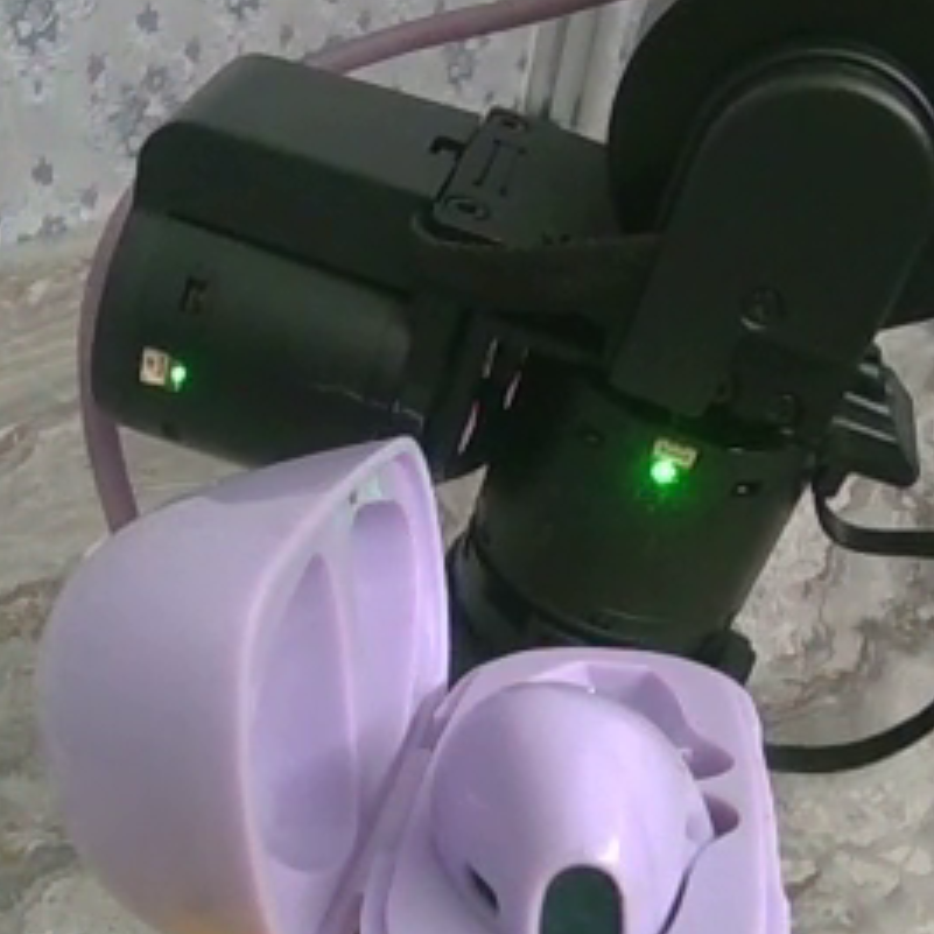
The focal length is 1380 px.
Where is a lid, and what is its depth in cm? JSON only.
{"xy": [243, 655], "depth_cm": 6.3}
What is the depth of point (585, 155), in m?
0.242
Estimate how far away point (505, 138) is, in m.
0.239
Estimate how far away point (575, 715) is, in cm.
6.7
